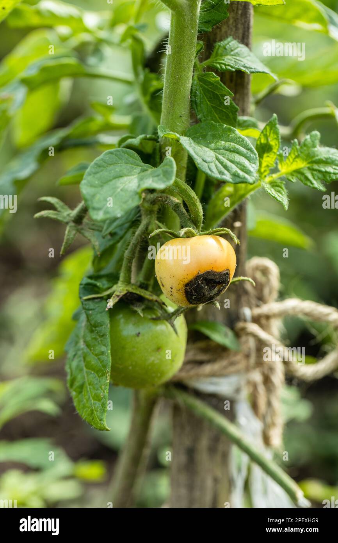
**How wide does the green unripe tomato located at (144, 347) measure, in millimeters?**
roughly 50 millimeters

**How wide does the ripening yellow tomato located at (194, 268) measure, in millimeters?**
roughly 40 millimeters

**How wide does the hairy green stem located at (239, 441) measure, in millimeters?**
roughly 7 millimeters

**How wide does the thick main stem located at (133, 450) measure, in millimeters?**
roughly 15 millimeters

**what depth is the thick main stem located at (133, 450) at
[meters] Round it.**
It's 0.54 meters away.

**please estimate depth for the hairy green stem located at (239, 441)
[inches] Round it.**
Roughly 18 inches.

